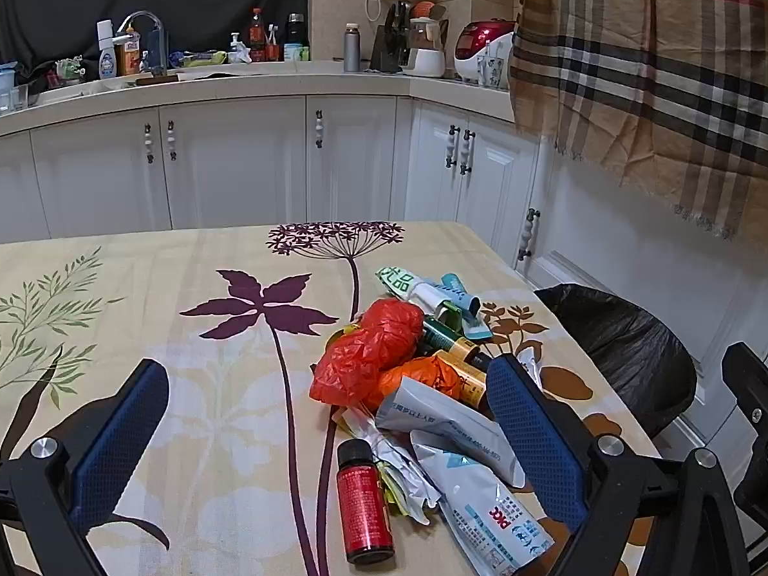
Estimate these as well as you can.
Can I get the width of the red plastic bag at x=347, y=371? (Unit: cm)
Approx. 3 cm.
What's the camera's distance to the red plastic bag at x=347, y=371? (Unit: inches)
Approx. 9 in.
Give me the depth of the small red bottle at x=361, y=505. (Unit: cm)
Approx. 17 cm.
